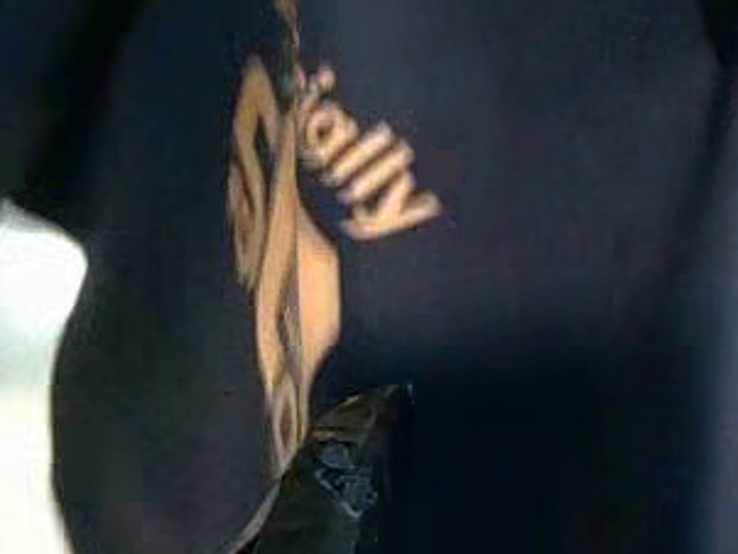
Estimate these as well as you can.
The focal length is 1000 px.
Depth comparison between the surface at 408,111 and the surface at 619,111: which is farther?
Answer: The surface at 408,111, it's more distant.
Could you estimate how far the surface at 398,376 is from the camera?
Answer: It's roughly 11.6 cm from the lens.
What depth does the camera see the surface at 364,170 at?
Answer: It's 14.6 cm away.
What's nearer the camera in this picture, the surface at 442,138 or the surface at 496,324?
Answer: That would be the surface at 496,324.
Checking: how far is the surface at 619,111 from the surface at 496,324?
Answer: 2.9 cm or so.
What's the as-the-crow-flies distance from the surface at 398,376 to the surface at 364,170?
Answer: Straight line: 4.1 cm.
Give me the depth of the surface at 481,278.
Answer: Close to 11.9 cm.
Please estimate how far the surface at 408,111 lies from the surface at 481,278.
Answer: Looks like 3.3 cm.
